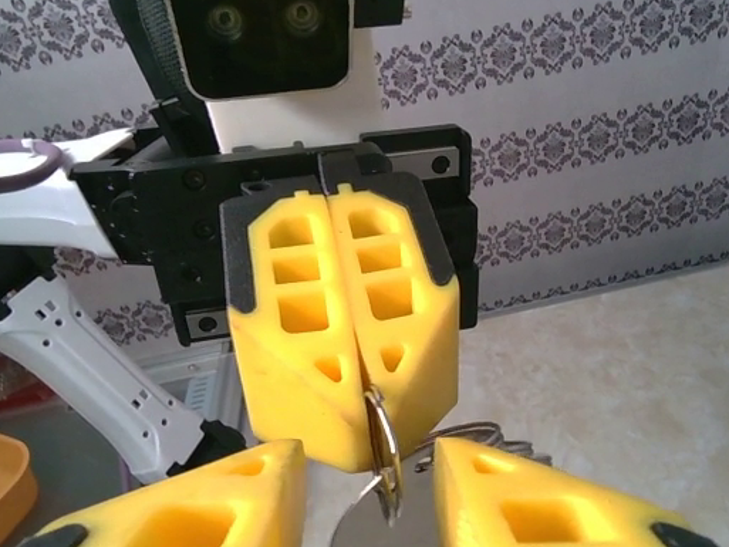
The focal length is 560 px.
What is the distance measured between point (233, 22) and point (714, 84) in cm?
76.4

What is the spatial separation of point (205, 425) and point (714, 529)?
0.47 meters

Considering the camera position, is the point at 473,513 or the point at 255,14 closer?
the point at 473,513

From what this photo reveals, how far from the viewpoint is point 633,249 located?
835 millimetres

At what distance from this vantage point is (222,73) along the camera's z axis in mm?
143

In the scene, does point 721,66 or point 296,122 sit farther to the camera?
point 721,66

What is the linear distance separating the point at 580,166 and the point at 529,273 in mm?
177

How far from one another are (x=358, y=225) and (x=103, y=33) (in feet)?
1.95

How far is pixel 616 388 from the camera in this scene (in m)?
0.65

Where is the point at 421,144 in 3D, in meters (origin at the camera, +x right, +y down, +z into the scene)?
(0.018, -0.041, 0.176)

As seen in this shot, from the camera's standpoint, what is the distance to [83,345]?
0.45 metres

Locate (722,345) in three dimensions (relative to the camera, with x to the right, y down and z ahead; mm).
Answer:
(430, 87, 667)

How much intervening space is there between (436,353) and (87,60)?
0.65 metres

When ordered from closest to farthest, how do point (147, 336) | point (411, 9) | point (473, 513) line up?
point (473, 513) → point (411, 9) → point (147, 336)

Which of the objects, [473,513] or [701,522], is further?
[701,522]

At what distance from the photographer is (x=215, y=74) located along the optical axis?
0.469 ft

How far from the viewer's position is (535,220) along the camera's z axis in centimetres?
79.0

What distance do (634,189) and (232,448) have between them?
24.78 inches

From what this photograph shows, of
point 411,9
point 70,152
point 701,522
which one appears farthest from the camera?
point 411,9

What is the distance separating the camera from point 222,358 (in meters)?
0.82

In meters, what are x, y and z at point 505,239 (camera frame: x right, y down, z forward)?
(0.202, -0.049, 0.802)

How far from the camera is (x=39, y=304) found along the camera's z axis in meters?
0.43

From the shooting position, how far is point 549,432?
2.033 ft
